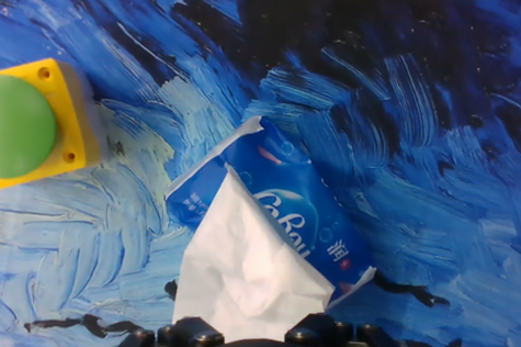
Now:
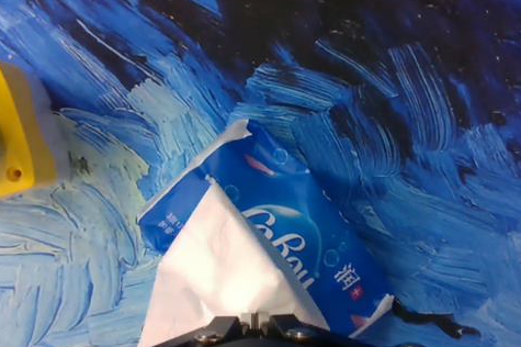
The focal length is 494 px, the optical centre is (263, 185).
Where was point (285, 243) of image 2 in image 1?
[288, 221]
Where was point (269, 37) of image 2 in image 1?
[281, 44]
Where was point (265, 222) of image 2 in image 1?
[273, 203]
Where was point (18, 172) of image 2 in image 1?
[71, 155]
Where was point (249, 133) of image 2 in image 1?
[261, 128]
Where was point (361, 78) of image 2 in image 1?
[359, 82]
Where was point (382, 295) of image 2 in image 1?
[366, 267]
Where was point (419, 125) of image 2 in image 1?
[407, 125]
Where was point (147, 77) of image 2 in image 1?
[176, 75]
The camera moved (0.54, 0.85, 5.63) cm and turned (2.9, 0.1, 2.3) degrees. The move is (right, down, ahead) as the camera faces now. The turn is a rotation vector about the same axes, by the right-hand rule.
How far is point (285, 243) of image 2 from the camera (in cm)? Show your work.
In image 1: (288, 221)
Lens distortion: small
Corrected for the turn = (288, 221) rotated by (-2.9, -0.1, -2.3) degrees = (289, 245)
Shift in x = 289 − 285 = 4 px, too small to triangulate
Depth by eye ≈ 27.0 cm
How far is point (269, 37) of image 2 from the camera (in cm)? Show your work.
In image 1: (281, 44)
Lens distortion: small
Corrected for the turn = (281, 44) rotated by (-2.9, -0.1, -2.3) degrees = (275, 70)
Shift in y = 70 − 37 = 33 px
Pixels from centre = 70 − 185 = -115 px
Depth = (focal length × move down − pixels from centre × move ahead) ÷ shift = (494 × 0.85 − (-115) × 5.63) ÷ 33 = (419.9 − (-647.45)) ÷ 33 = 1067.35 ÷ 33 = 32.3 cm
